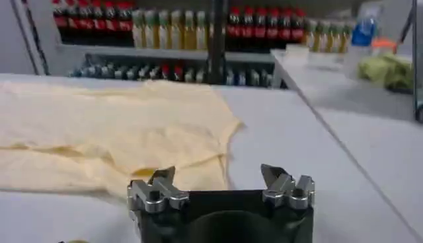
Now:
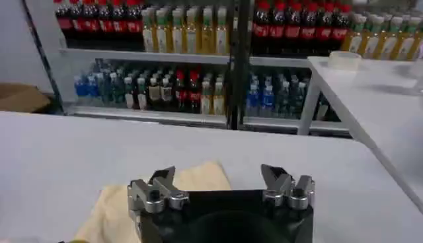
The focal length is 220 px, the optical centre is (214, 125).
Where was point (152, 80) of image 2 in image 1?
[140, 73]
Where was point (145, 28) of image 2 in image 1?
[135, 27]
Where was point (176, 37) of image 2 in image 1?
[162, 35]
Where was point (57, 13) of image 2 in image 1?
[54, 12]
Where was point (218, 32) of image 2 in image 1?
[198, 31]
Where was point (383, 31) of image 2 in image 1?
[331, 32]
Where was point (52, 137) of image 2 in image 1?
[77, 88]
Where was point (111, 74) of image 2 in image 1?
[102, 68]
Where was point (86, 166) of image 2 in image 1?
[106, 100]
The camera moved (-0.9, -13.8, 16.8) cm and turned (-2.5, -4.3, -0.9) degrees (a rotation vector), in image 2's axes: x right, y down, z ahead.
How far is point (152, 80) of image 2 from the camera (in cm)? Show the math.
Match in image 1: (140, 73)
Lens distortion: small
Without the rotation = (140, 73) rotated by (2.5, 4.3, 0.9) degrees = (158, 63)
Shift in y = 63 − 80 = -17 px
Pixels from centre = 63 − 125 = -62 px
Depth = (focal length × move down − pixels from centre × move ahead) / shift = (220 × (-13.8) − (-62) × 16.8) / (-17) = (-3036 − (-1041.6)) / (-17) = -1994.4 / (-17) = 117.3 cm
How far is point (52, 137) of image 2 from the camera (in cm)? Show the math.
Match in image 1: (77, 88)
Lens distortion: small
Without the rotation = (77, 88) rotated by (2.5, 4.3, 0.9) degrees = (99, 78)
Shift in y = 78 − 137 = -59 px
Pixels from centre = 78 − 125 = -47 px
Depth = (focal length × move down − pixels from centre × move ahead) / shift = (220 × (-13.8) − (-47) × 16.8) / (-59) = (-3036 − (-789.6)) / (-59) = -2246.4 / (-59) = 38.1 cm
